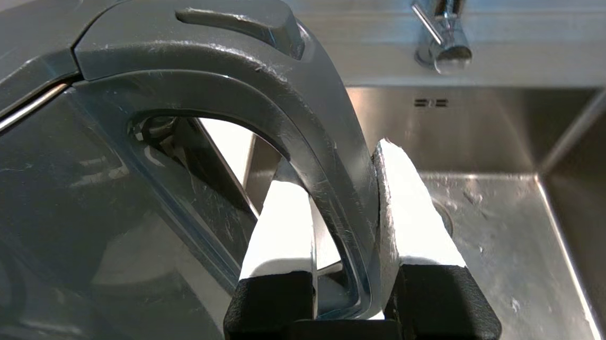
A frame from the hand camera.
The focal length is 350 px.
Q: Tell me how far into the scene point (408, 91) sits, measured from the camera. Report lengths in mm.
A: 501 millimeters
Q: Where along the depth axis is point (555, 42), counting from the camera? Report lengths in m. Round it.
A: 0.47 meters
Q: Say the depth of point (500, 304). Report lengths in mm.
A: 508 millimeters
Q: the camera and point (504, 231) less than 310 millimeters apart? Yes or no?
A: no
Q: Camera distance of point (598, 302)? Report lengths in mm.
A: 478 millimeters
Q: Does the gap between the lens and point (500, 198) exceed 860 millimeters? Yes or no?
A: no
